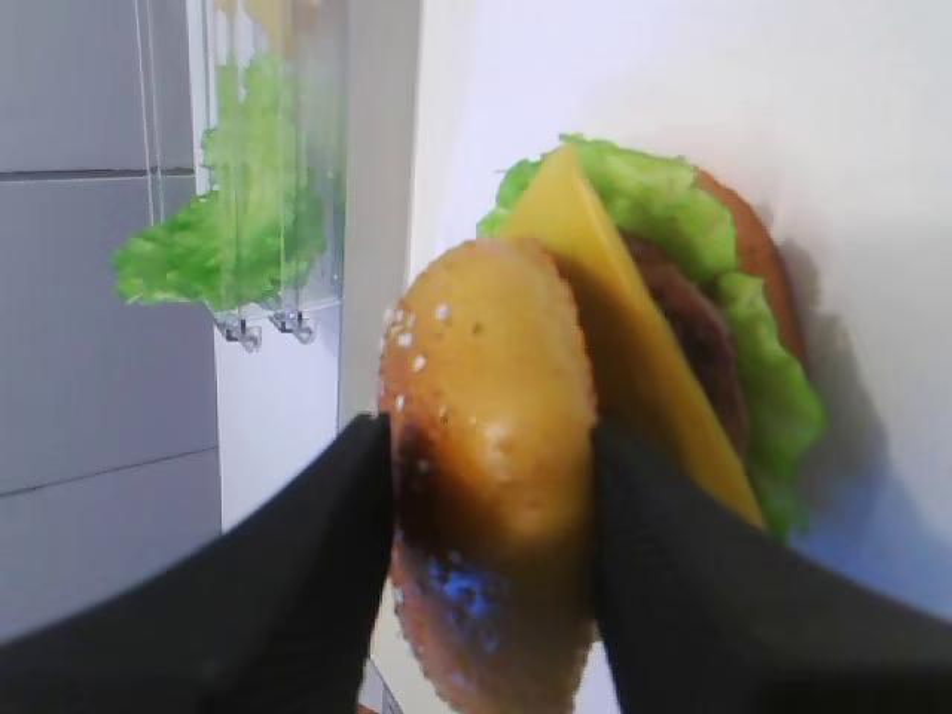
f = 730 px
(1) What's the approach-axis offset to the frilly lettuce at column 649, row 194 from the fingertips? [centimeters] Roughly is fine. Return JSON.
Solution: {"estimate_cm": 5}
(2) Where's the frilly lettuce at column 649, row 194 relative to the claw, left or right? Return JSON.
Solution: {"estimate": "right"}
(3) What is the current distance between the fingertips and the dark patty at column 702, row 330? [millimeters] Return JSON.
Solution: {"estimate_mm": 52}
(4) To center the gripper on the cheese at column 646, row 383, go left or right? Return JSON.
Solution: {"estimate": "right"}
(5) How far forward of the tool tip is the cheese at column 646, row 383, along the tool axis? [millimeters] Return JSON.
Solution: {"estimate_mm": 17}
